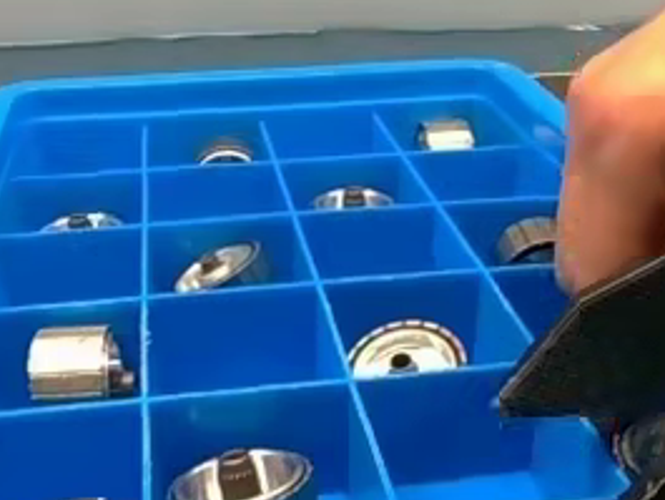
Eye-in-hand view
the point at [465, 327] depth from viewpoint = 295 mm
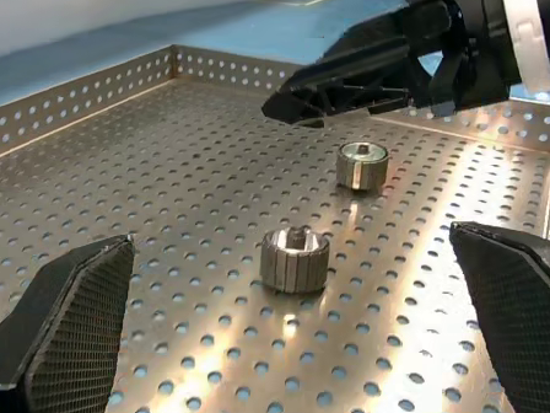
the point at [275, 226] depth from viewpoint = 297 mm
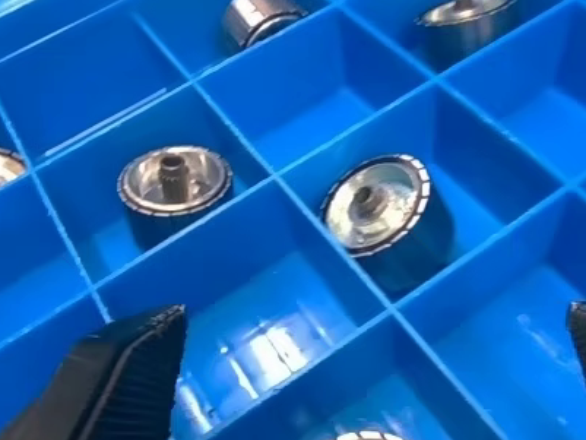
the point at [532, 388] depth from viewpoint = 153 mm
